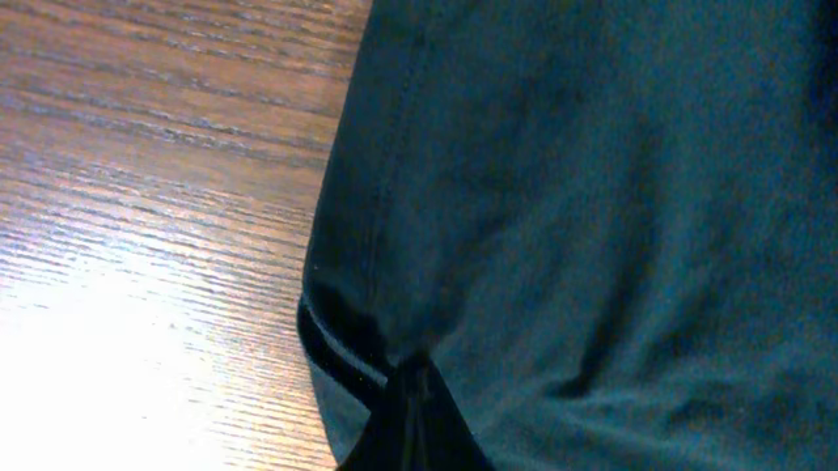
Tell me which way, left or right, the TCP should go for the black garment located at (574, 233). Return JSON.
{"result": "right"}
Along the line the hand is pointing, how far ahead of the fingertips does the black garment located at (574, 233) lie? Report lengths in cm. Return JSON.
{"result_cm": 1.6}
